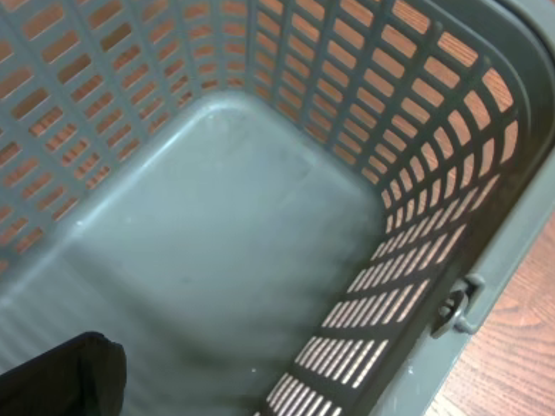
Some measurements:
Which side of the fingers is the grey basket at (236, 140) on, and how far over? Tell me briefly.

Maybe 101 mm left.

How far forward of the tool tip is the grey basket at (236, 140), along the tool axis? Tell me briefly.

That'd be 371 mm.

